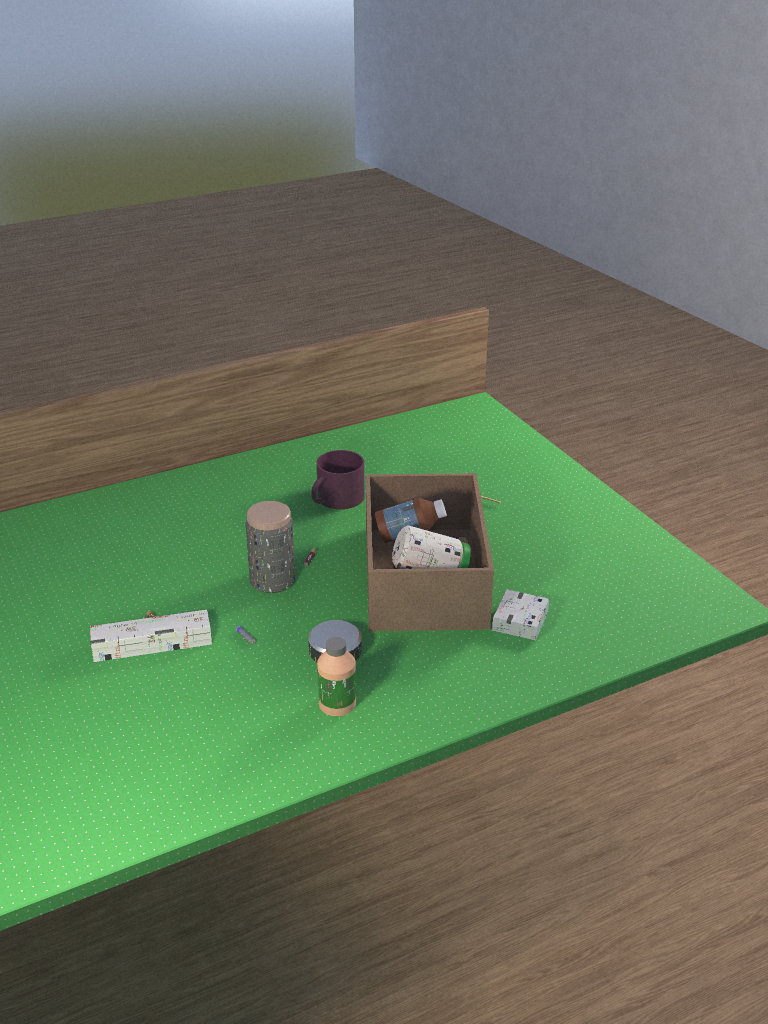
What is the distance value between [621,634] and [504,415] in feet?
2.513

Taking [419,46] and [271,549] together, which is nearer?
[271,549]

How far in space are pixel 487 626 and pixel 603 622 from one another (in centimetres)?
19.6

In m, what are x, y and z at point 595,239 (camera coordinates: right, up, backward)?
(0.971, 1.251, -5.387)

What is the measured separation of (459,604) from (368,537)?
0.188 metres

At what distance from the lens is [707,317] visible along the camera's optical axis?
4945 millimetres

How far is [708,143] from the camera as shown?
15.304 feet

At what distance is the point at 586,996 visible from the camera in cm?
226.5

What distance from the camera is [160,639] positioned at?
1868 mm

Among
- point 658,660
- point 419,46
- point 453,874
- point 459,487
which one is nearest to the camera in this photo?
point 658,660

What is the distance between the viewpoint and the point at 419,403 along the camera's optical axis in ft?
8.547

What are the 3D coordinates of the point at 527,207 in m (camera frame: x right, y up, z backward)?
(0.701, 1.487, -5.731)

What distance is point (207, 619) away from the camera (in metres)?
1.892

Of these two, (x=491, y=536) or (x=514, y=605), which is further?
(x=491, y=536)

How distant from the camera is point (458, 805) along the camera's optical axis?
267.5 centimetres

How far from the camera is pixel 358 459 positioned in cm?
226.1

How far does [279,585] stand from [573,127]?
12.847 feet

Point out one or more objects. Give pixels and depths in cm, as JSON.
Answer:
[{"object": "box", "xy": [150, 635], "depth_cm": 185.9}, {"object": "jar", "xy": [270, 546], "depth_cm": 195.6}]
